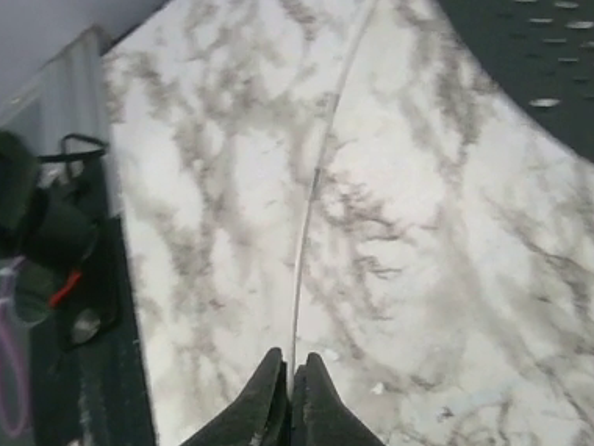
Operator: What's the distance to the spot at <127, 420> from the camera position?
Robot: About 466 millimeters from the camera.
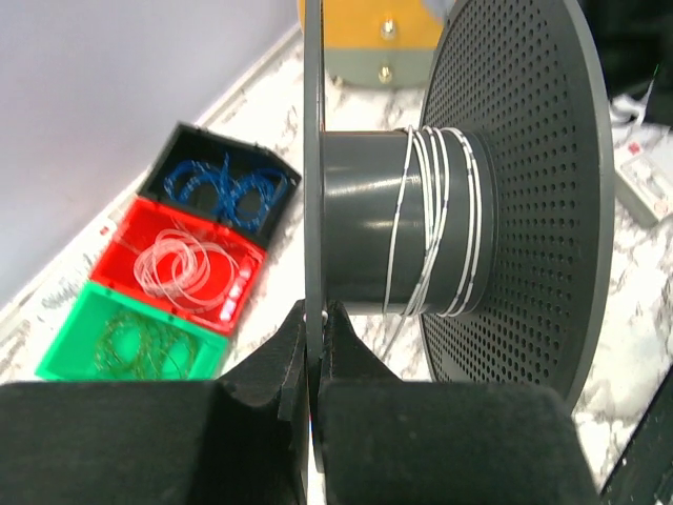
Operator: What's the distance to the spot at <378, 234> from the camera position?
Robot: About 147 millimeters from the camera.
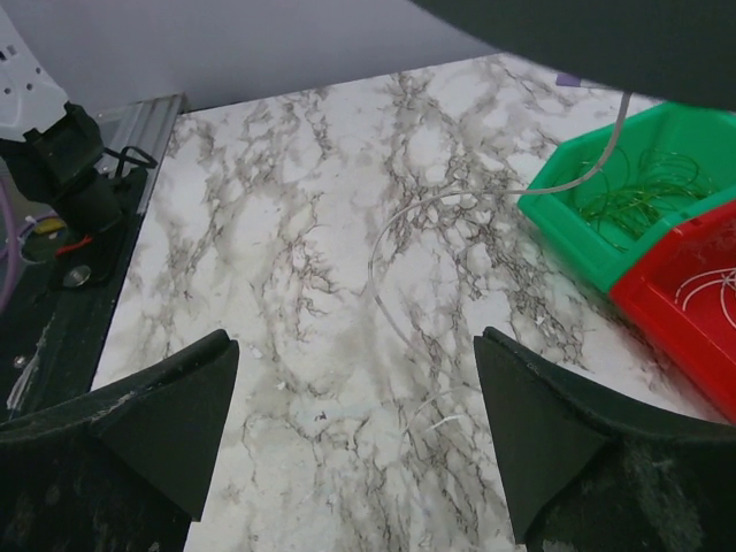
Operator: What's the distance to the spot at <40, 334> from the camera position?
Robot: About 446 millimeters from the camera.
